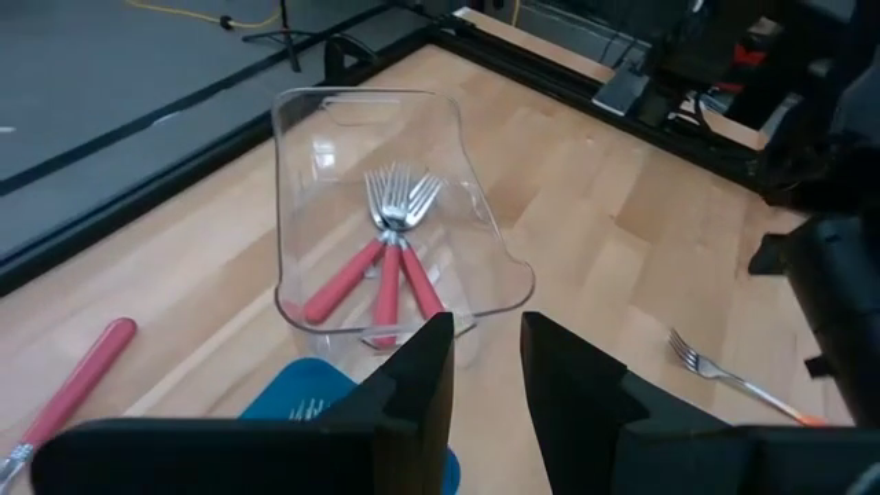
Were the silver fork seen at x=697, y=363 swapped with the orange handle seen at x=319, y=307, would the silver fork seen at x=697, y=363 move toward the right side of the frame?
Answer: no
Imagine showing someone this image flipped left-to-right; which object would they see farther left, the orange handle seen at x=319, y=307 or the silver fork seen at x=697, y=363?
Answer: the silver fork
